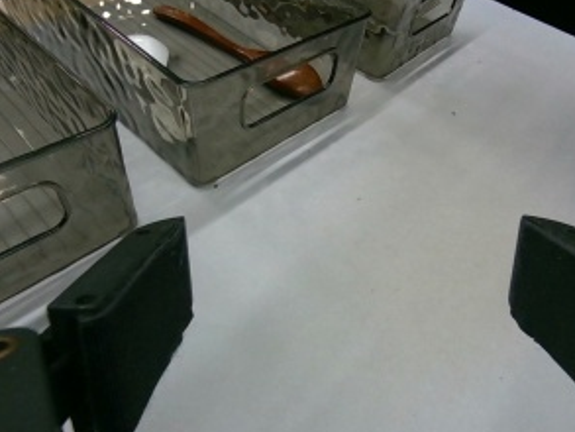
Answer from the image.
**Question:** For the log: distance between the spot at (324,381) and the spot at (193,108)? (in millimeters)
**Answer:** The 3D distance between the spot at (324,381) and the spot at (193,108) comes to 151 mm.

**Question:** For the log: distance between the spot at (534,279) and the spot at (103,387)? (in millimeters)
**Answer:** The 3D distance between the spot at (534,279) and the spot at (103,387) comes to 82 mm.

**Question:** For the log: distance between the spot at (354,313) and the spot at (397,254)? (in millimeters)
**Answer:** The 3D distance between the spot at (354,313) and the spot at (397,254) comes to 50 mm.

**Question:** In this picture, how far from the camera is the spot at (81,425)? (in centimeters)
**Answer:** The estimated depth of the spot at (81,425) from the camera is 6.9 cm.

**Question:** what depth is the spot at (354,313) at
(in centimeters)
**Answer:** From the viewpoint of this photo, the spot at (354,313) is 22.7 cm away.

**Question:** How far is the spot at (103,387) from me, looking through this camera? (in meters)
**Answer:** Looking through the camera, the spot at (103,387) is about 0.067 m away.

